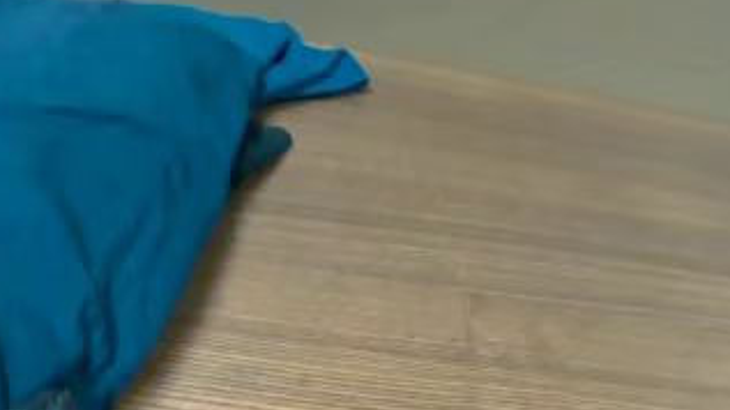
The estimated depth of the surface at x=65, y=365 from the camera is 0.266 metres.
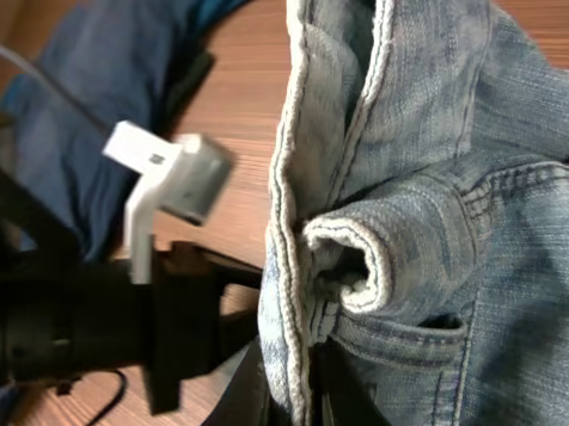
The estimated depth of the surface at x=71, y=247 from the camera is 0.187 metres.
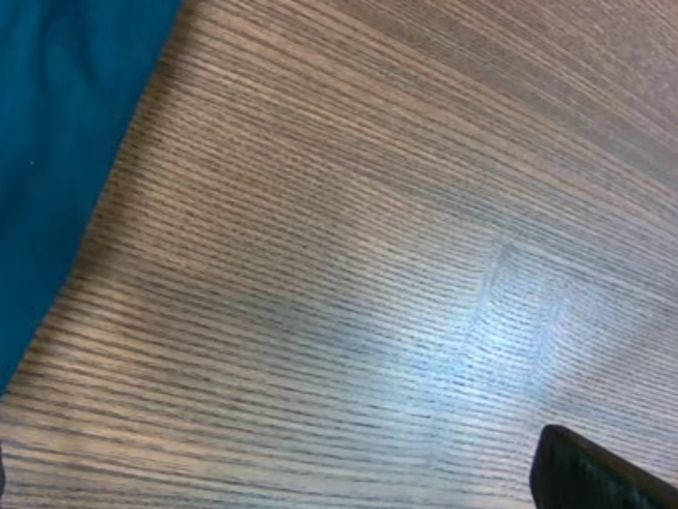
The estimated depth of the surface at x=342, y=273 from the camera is 0.164 metres.
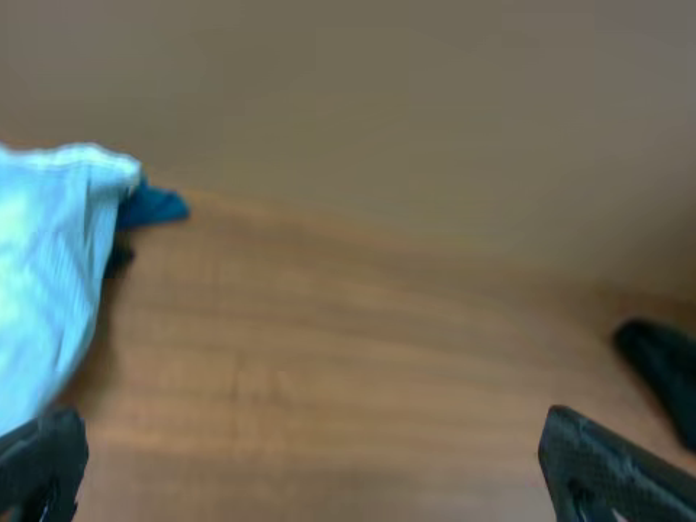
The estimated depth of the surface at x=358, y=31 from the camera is 0.527 metres.
